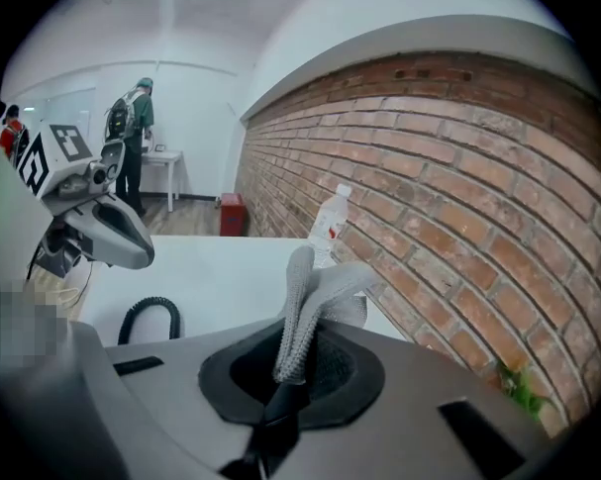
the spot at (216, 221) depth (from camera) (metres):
1.9
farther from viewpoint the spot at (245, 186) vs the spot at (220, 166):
spot at (220, 166)
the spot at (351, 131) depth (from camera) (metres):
0.4
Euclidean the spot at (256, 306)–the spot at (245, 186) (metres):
1.7
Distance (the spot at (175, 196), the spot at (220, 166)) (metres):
0.9
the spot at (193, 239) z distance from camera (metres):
0.3
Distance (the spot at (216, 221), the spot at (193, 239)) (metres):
1.8
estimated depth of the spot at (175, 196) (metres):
2.0
